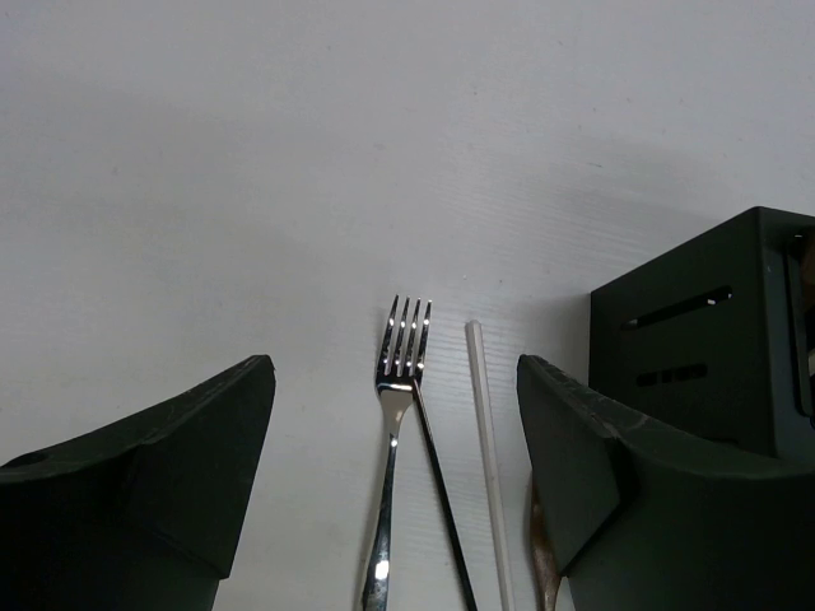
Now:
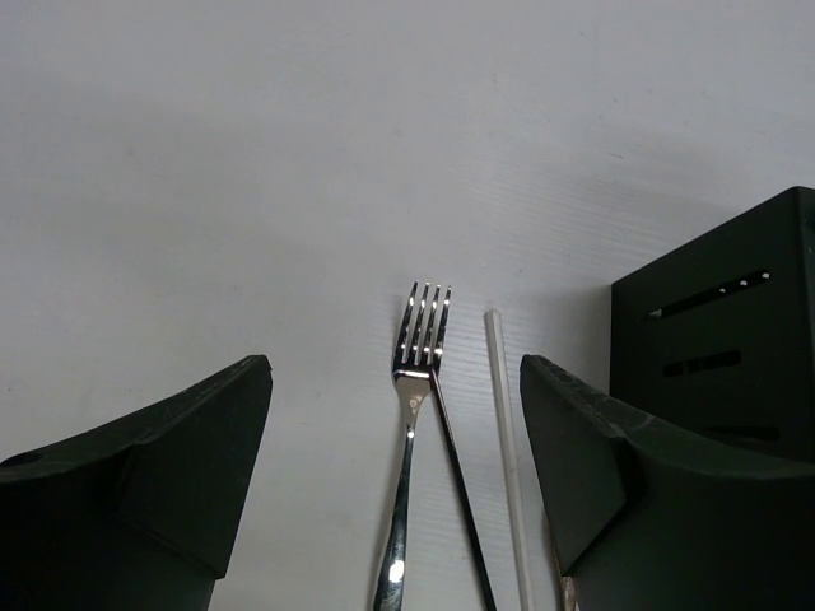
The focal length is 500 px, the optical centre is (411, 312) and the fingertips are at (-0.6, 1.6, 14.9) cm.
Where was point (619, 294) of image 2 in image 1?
[597, 303]
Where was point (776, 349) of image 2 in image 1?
[738, 364]
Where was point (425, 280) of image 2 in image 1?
[406, 293]
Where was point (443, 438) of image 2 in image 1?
[425, 447]
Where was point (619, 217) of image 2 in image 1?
[598, 226]
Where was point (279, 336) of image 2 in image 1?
[274, 339]
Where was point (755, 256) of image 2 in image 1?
[721, 272]
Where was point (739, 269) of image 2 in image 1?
[706, 284]
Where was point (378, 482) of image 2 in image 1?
[362, 492]
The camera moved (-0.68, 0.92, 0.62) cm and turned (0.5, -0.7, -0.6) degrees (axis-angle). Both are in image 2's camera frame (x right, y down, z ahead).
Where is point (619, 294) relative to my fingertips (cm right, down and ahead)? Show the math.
In image 1: (597, 303)
Lens distortion: small
Corrected for the turn = (597, 303) rotated by (-0.5, 0.7, 0.6) degrees = (604, 309)
Parallax in x = 604 - 619 = -15 px
Pixels from centre = 604 - 411 = 193 px
Depth = (focal length × move right - pixels from centre × move ahead) / parallax = (500 × (-0.68) - 193 × 0.62) / (-15) = (-340 - 119.66) / (-15) = -459.66 / (-15) = 30.6 cm
Right of the camera = (x - centre x) × depth / focal length = (619 - 411) × 30.6 / 500 = 12.7 cm
Down from the camera = (y - centre y) × depth / focal length = (294 - 312) × 30.6 / 500 = -1.1 cm
From the fingertips = (right, down, depth) - fingertips = (12.7, -1.1, 30.6) - (-0.6, 1.6, 14.9) = (13.3, -2.7, 15.7) cm
Would closing now pinch that exact spot? no
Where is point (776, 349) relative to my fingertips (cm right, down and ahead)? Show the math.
In image 1: (738, 364)
Lens distortion: small
Corrected for the turn = (738, 364) rotated by (-0.5, 0.7, 0.6) degrees = (747, 372)
Parallax in x = 747 - 776 = -29 px
Pixels from centre = 747 - 411 = 336 px
Depth = (focal length × move right - pixels from centre × move ahead) / parallax = (500 × (-0.68) - 336 × 0.62) / (-29) = (-340 - 208.32) / (-29) = -548.32 / (-29) = 18.9 cm
Right of the camera ≈ 14.0 cm
Down from the camera ≈ 1.4 cm
From the fingertips = (right, down, depth) - fingertips = (14.0, 1.4, 18.9) - (-0.6, 1.6, 14.9) = (14.6, -0.2, 4.0) cm
Would closing now pinch that exact spot? no
